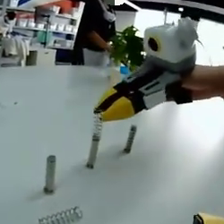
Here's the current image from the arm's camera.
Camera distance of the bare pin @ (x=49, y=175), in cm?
21.8cm
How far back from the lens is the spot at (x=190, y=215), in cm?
23.7cm
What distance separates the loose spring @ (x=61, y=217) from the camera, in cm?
19.5cm
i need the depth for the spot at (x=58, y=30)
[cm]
512.9cm
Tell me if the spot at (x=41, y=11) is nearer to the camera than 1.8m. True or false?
False
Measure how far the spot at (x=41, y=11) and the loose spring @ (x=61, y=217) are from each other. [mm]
4186mm
